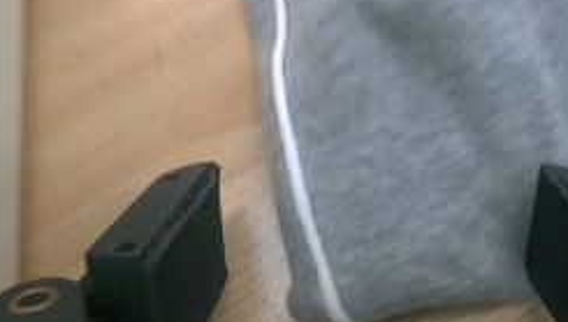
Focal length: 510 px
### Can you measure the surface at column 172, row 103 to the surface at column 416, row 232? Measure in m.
0.071 m.

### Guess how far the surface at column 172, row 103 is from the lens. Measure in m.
0.131 m.

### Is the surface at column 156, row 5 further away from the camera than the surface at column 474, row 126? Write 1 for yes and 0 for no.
1

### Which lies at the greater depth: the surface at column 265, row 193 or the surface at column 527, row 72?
The surface at column 265, row 193.

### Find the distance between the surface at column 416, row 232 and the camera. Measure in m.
0.090 m.

